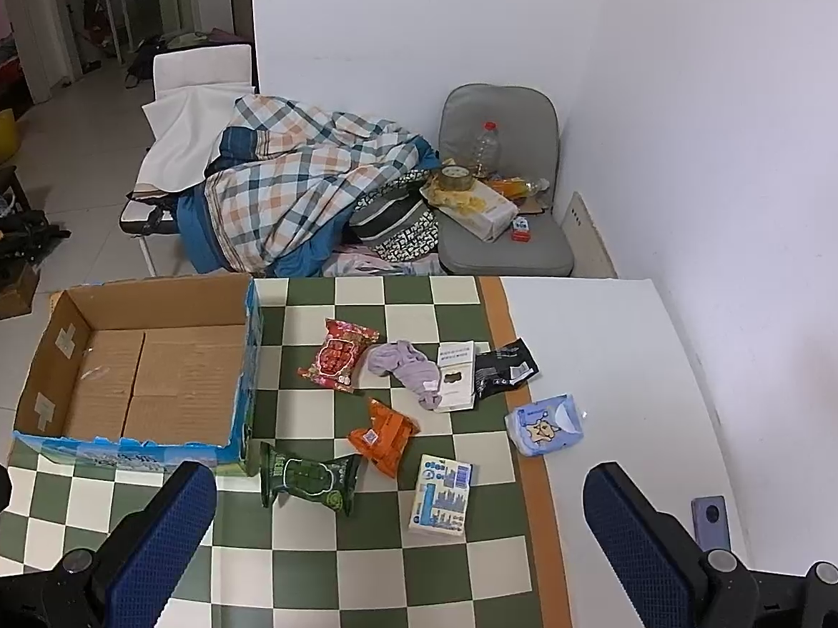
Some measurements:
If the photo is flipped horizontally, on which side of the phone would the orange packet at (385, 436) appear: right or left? right
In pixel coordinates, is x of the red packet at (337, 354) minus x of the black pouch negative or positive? negative
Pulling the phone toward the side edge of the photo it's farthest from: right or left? left
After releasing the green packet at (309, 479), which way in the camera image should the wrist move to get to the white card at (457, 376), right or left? right
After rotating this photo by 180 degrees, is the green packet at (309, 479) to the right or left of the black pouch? right
